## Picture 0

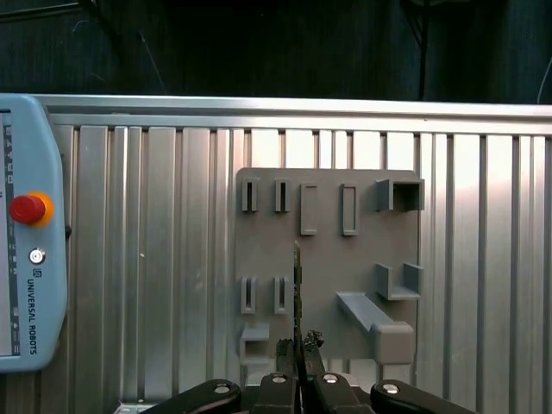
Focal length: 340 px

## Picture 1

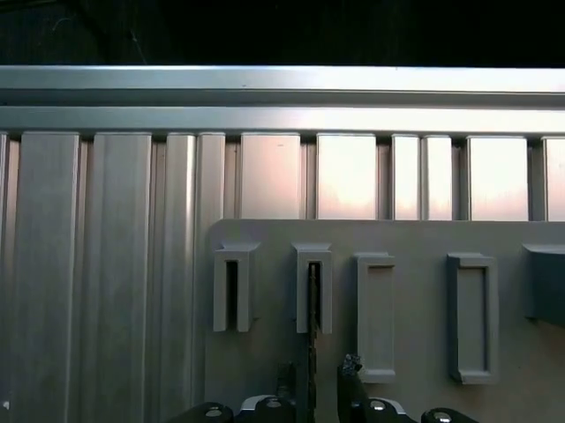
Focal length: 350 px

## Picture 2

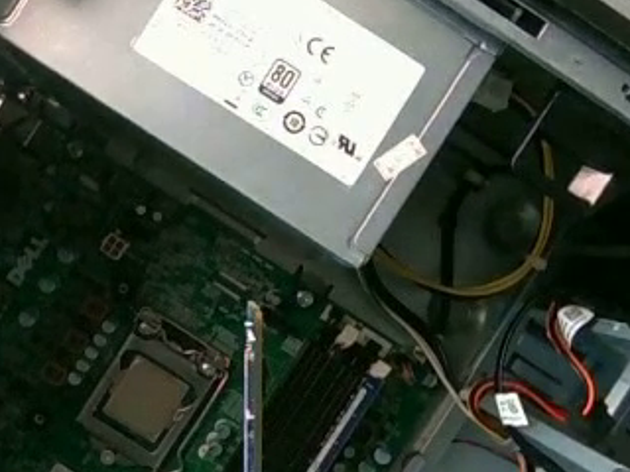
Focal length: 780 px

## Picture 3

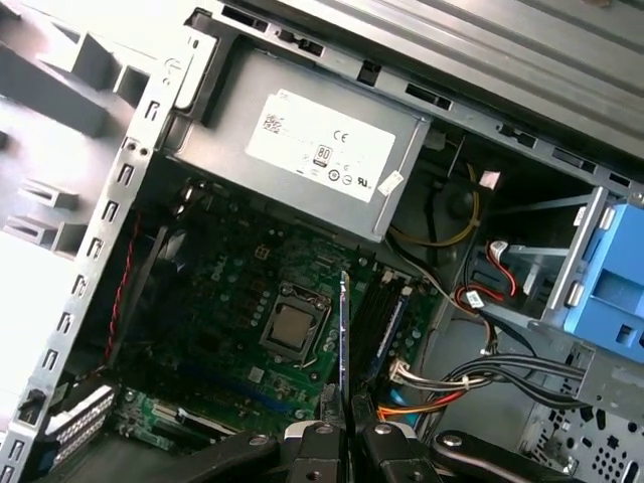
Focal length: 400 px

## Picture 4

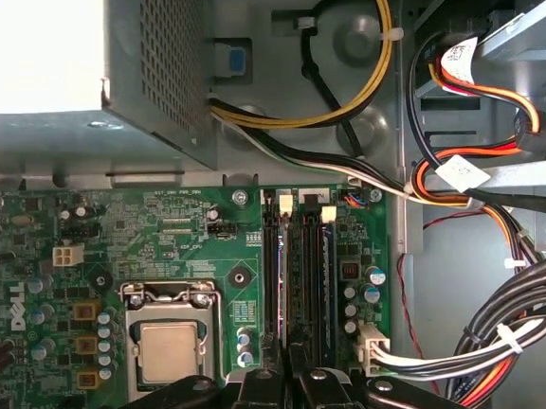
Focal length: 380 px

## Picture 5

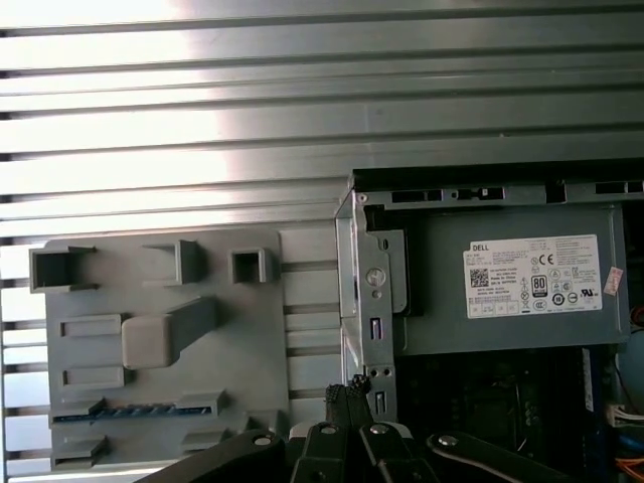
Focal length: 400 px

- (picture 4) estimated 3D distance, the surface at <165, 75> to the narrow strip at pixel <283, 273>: 12.1 cm
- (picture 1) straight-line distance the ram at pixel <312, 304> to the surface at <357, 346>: 3.3 cm
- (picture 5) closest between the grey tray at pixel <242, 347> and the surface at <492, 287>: the surface at <492, 287>
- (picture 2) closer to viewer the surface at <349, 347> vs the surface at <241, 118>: the surface at <241, 118>
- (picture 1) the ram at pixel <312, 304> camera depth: 15.3 cm
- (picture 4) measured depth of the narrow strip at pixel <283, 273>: 19.1 cm
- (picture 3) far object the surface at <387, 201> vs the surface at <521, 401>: the surface at <521, 401>
